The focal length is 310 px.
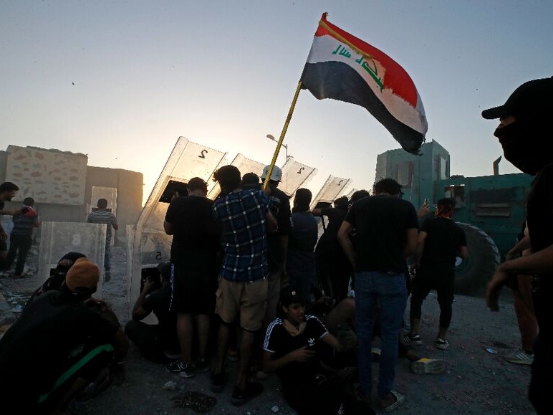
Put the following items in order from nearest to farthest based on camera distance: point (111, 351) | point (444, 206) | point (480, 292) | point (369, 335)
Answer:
1. point (111, 351)
2. point (369, 335)
3. point (444, 206)
4. point (480, 292)

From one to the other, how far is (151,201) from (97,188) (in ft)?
53.5

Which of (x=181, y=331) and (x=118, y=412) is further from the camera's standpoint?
(x=181, y=331)

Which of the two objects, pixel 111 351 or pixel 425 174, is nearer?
pixel 111 351

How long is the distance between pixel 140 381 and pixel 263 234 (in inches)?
68.4

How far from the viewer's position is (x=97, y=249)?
14.2 ft

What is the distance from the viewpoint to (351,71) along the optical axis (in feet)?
12.6

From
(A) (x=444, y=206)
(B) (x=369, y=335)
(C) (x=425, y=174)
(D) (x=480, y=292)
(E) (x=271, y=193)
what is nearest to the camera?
(B) (x=369, y=335)

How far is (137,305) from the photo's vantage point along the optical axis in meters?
3.45

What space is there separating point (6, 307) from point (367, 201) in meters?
5.19

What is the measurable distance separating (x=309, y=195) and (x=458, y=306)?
3824 mm

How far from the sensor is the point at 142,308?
3.33m

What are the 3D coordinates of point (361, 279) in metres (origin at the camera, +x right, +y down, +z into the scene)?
(0.73, 0.63, 2.72)

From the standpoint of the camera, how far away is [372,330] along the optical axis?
2648 mm

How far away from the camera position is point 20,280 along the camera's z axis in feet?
20.3

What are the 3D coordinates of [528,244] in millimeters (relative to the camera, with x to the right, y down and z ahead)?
(1251, 185, 1586)

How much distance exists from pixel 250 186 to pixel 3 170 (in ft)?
55.2

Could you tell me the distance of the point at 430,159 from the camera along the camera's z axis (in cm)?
807

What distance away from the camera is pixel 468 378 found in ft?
10.4

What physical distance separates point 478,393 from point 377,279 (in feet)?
4.87

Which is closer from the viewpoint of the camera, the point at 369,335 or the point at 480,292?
the point at 369,335

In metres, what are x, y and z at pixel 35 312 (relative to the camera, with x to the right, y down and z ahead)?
(-1.50, 0.65, 1.89)

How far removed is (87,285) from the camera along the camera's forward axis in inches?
81.2
